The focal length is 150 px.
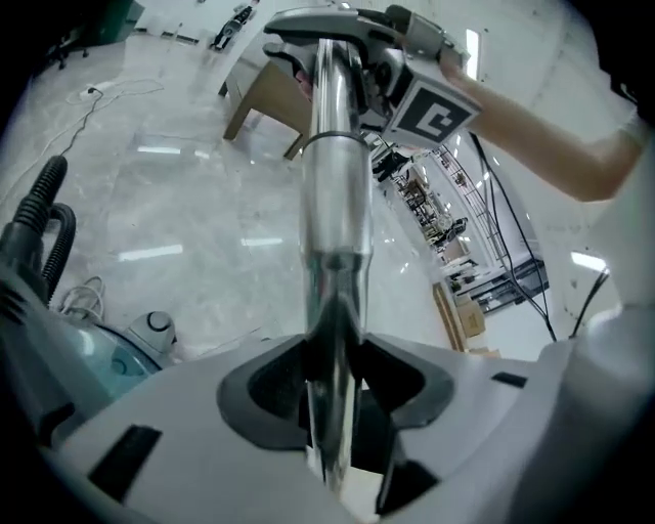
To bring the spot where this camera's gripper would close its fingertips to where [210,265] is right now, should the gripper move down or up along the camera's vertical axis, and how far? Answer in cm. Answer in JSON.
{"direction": "up", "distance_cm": 4.0}

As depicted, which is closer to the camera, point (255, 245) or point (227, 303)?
point (227, 303)

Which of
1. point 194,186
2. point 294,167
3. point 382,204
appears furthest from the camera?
point 382,204

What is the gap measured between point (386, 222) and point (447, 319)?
2.368m

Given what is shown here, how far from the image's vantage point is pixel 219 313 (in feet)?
1.097

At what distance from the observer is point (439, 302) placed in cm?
265.7

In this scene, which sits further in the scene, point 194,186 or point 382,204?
point 382,204

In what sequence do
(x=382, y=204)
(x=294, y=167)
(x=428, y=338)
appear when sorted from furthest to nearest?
(x=382, y=204)
(x=428, y=338)
(x=294, y=167)

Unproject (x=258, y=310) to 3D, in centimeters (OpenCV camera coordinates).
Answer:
(-21.3, 14.6, 41.6)

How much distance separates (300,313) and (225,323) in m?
0.246

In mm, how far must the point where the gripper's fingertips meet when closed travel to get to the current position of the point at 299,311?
442

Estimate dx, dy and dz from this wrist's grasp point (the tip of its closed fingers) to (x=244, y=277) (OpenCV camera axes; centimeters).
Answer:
(-27.0, -0.2, 31.8)

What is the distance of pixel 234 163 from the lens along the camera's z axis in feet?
1.909

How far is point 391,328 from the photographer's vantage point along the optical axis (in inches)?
36.76

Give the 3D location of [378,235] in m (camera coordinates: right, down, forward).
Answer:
(0.491, -0.262, 1.580)

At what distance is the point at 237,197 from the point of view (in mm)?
530

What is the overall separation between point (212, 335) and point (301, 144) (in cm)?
106.5

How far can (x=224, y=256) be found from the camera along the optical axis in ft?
1.341

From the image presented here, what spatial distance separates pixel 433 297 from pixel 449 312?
25.68 inches

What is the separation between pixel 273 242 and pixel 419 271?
2632 mm

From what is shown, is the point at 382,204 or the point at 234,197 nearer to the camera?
the point at 234,197

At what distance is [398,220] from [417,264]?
1.191 metres

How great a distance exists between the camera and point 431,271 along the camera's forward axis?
127.57 inches

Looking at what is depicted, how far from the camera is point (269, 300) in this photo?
0.457 meters

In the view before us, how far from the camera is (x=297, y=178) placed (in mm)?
909

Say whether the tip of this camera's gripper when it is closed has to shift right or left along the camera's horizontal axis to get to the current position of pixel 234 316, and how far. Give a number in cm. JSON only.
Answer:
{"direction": "left", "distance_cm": 26.4}

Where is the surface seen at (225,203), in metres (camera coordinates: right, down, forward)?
(-0.383, -0.209, 0.479)
